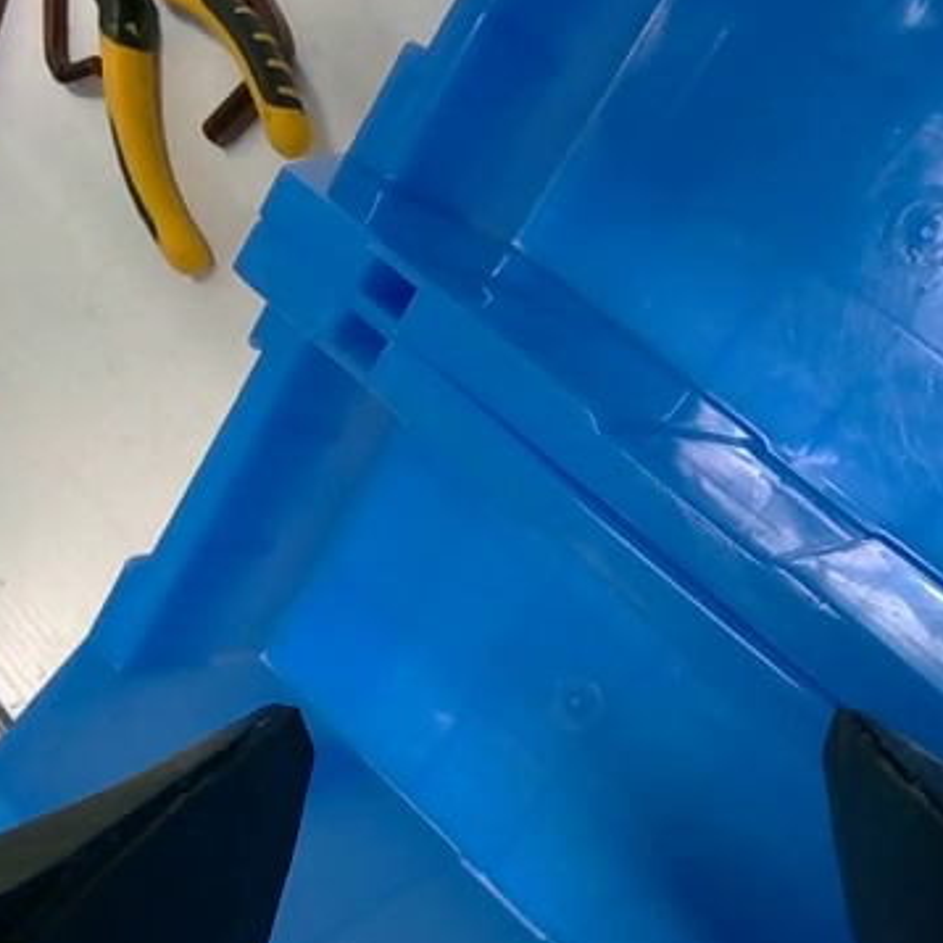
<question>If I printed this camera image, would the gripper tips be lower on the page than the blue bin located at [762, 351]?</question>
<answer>Yes.</answer>
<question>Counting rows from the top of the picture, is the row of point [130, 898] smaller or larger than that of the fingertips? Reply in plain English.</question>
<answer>The row number is larger for point [130, 898].</answer>
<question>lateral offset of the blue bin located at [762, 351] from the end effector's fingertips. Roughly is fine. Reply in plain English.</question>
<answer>2 in to the right to line up with the blue bin.</answer>
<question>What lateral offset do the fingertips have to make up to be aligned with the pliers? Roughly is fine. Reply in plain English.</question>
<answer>For the pliers: 6 in to the left.</answer>
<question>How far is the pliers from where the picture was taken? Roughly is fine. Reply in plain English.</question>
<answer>Roughly 13 in.</answer>
